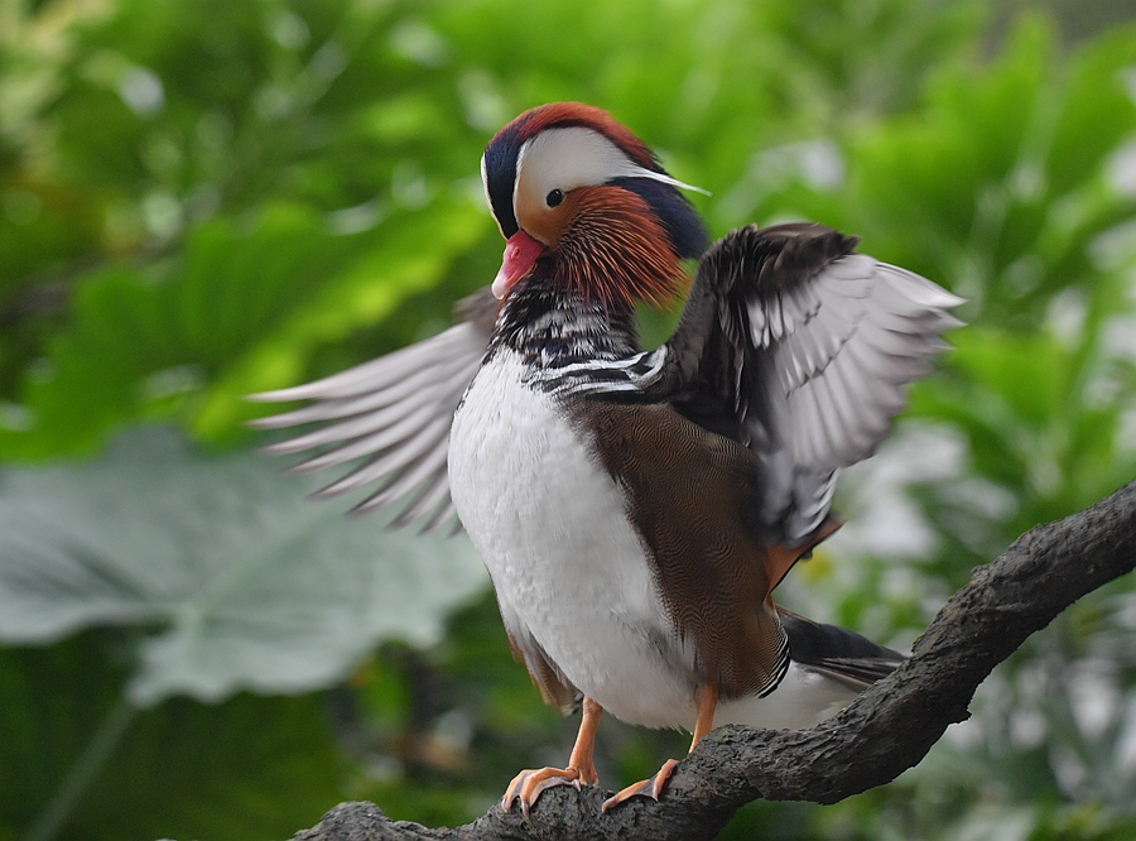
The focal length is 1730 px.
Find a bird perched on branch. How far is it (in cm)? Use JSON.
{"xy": [640, 436], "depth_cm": 75.8}
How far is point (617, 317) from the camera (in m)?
0.792
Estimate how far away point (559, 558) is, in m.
0.753
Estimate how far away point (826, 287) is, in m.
0.727
